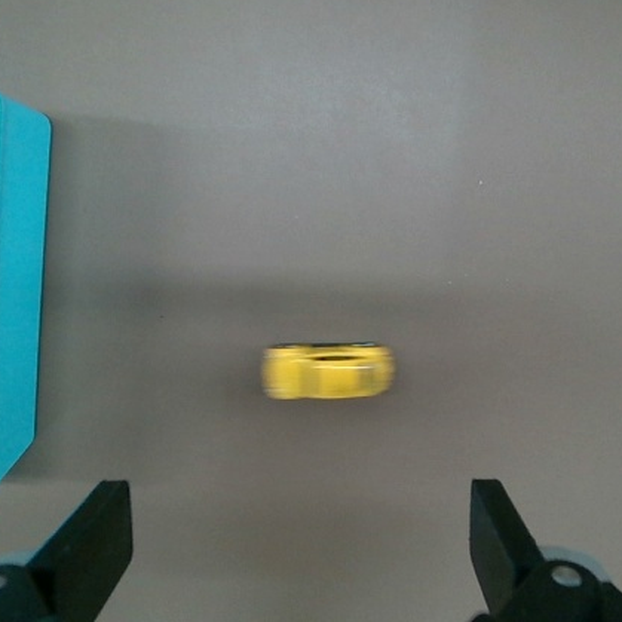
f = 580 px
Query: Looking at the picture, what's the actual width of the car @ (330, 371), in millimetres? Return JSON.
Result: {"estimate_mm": 48}
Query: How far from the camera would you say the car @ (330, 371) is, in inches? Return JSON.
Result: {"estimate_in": 18.6}
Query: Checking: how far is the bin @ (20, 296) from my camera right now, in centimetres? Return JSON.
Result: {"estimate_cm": 45.4}
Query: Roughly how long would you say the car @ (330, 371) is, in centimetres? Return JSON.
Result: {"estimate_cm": 12.0}
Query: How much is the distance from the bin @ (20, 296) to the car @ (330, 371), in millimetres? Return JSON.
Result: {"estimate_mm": 255}
